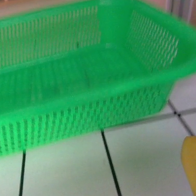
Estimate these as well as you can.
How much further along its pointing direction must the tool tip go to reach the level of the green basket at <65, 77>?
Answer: About 0.247 metres.
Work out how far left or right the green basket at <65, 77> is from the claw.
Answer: Left: 0.019 metres.
